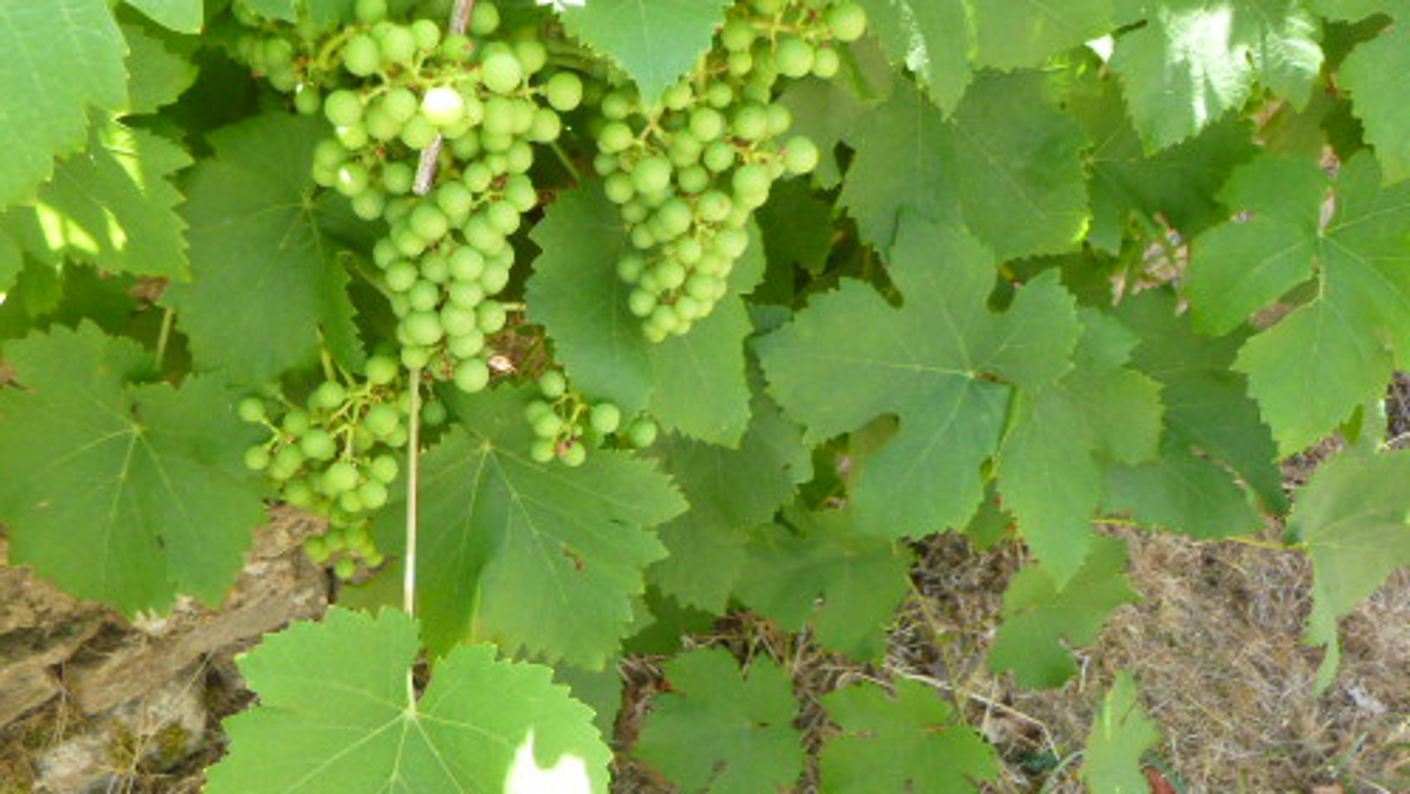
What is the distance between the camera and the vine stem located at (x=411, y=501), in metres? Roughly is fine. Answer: Around 0.71 metres.
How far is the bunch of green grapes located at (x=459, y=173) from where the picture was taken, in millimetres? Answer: It's about 640 millimetres away.
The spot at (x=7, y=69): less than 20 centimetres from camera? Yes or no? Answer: No
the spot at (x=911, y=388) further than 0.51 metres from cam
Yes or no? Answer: Yes
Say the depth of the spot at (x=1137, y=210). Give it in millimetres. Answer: Close to 865 millimetres.
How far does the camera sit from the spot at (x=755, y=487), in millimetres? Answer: Somewhere near 892 millimetres.
